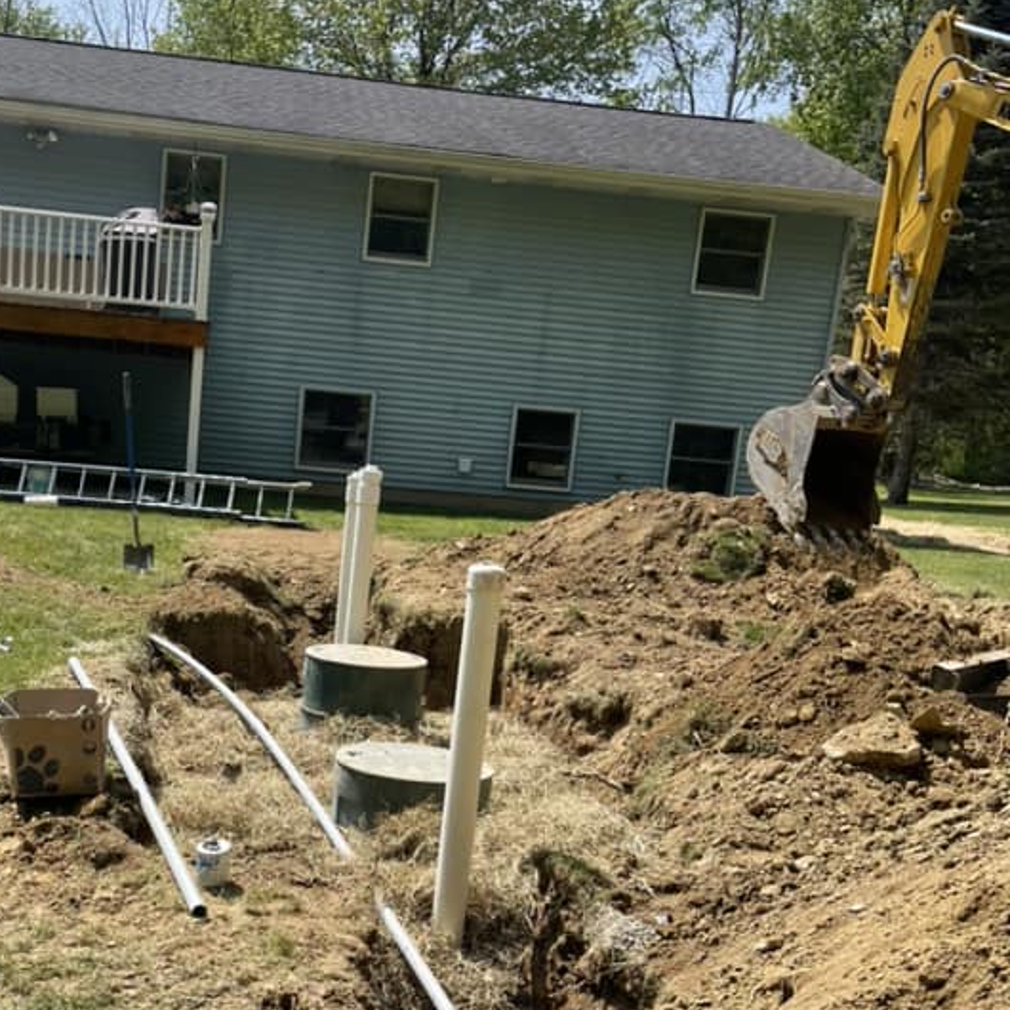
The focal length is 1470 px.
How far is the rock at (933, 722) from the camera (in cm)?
618.8
